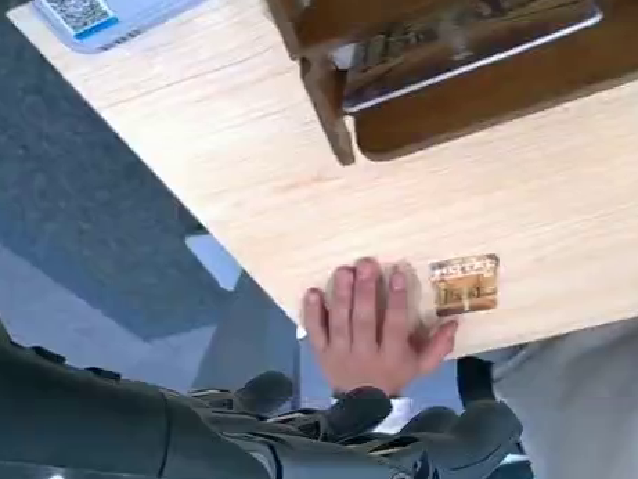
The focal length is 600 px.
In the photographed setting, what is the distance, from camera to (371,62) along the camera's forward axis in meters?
0.151

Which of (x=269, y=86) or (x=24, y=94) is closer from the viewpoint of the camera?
(x=269, y=86)

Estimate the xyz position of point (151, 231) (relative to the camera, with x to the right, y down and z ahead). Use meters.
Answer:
(-0.425, -0.017, 1.565)

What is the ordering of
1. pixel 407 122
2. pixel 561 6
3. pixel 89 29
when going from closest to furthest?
pixel 561 6
pixel 407 122
pixel 89 29

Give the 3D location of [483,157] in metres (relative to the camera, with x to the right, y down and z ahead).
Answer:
(0.106, -0.053, 0.381)

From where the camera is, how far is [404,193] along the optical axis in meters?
0.407

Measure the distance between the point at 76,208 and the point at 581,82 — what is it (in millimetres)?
1478

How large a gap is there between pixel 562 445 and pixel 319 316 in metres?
0.380

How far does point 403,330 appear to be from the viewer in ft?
1.606

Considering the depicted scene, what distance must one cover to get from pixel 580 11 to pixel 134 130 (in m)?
0.282

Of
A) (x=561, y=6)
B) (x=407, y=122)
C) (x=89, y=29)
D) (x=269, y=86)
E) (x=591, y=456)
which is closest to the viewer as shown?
(x=561, y=6)

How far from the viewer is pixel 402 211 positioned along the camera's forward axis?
423mm

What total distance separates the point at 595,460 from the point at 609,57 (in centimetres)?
59.1

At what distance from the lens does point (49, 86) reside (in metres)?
1.196

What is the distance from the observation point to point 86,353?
2110mm

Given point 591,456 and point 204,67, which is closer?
point 204,67

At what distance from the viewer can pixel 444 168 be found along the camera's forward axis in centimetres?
38.8

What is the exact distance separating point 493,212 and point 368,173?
0.102 metres

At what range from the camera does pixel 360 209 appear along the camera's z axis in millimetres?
419

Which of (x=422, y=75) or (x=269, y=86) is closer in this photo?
(x=422, y=75)

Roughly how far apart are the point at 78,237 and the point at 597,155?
1.440m

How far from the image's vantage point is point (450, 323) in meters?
0.527

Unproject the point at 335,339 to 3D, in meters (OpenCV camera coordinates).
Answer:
(0.014, 0.084, 0.495)
